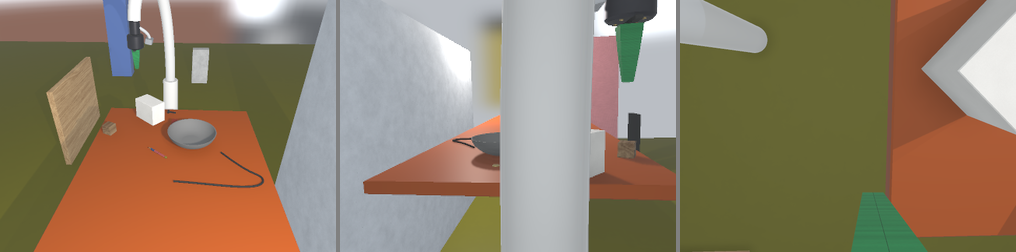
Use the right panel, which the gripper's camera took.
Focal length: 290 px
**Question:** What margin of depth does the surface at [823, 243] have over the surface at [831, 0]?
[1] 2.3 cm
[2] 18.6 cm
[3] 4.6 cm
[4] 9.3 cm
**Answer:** [2]

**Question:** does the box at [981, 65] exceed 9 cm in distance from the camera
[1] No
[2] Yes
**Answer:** [2]

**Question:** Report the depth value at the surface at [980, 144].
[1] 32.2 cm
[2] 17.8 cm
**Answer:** [1]

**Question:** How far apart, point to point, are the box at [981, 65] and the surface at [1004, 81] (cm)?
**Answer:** 2.1 cm

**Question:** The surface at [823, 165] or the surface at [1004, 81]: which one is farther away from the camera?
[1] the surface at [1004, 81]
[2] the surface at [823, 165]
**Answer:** [2]

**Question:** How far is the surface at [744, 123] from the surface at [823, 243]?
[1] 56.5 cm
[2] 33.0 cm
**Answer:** [1]

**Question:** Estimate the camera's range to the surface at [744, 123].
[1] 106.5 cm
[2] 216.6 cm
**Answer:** [1]

